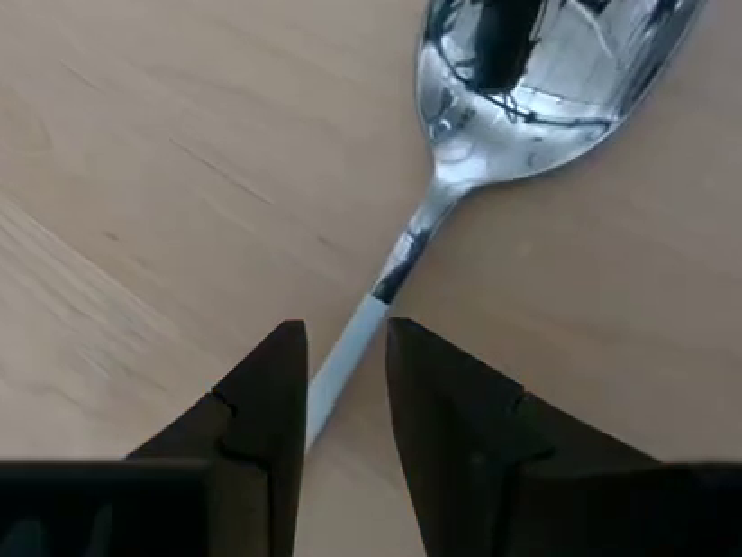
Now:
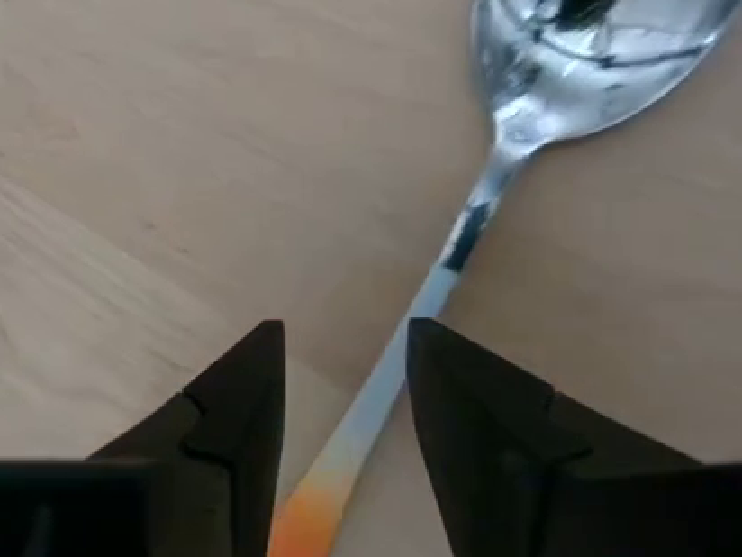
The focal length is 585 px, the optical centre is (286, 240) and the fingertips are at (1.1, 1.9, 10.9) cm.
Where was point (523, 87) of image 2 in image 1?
[454, 132]
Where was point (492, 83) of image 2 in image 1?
[431, 121]
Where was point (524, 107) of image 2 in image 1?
[459, 145]
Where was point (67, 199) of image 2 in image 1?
[38, 204]
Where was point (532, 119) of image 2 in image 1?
[465, 158]
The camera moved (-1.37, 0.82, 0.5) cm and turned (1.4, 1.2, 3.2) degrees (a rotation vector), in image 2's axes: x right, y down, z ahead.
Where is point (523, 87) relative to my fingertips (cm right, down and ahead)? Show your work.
In image 1: (454, 132)
Lens distortion: small
Without the rotation = (454, 132) rotated by (-1.4, -1.2, -3.2) degrees = (434, 139)
Shift in x = 434 − 523 = -89 px
Pixels from centre = 434 − 286 = 148 px
Depth = (focal length × move right − pixels from centre × move ahead) ÷ shift = (585 × (-1.37) − 148 × 0.5) ÷ (-89) = (-801.45 − 74) ÷ (-89) = -875.45 ÷ (-89) = 9.8 cm
Right of the camera = (x − centre x) × depth ÷ focal length = (523 − 286) × 9.8 ÷ 585 = 4.0 cm
Down from the camera = (y − centre y) × depth ÷ focal length = (87 − 240) × 9.8 ÷ 585 = -2.6 cm
From the fingertips = (right, down, depth) − fingertips = (4.0, -2.6, 9.8) − (1.1, 1.9, 10.9) = (2.9, -4.5, -1.1) cm
Between the fingers? no
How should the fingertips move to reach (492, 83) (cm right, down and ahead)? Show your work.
In image 1: (431, 121)
Lens distortion: small
Without the rotation = (431, 121) rotated by (-1.4, -1.2, -3.2) degrees = (411, 129)
Shift in x = 411 − 492 = -81 px
Pixels from centre = 411 − 286 = 125 px
Depth = (focal length × move right − pixels from centre × move ahead) ÷ shift = (585 × (-1.37) − 125 × 0.5) ÷ (-81) = (-801.45 − 62.5) ÷ (-81) = -863.95 ÷ (-81) = 10.7 cm
Right of the camera = (x − centre x) × depth ÷ focal length = (492 − 286) × 10.7 ÷ 585 = 3.8 cm
Down from the camera = (y − centre y) × depth ÷ focal length = (83 − 240) × 10.7 ÷ 585 = -2.9 cm
From the fingertips = (right, down, depth) − fingertips = (3.8, -2.9, 10.7) − (1.1, 1.9, 10.9) = (2.7, -4.8, -0.2) cm
Between the fingers? no
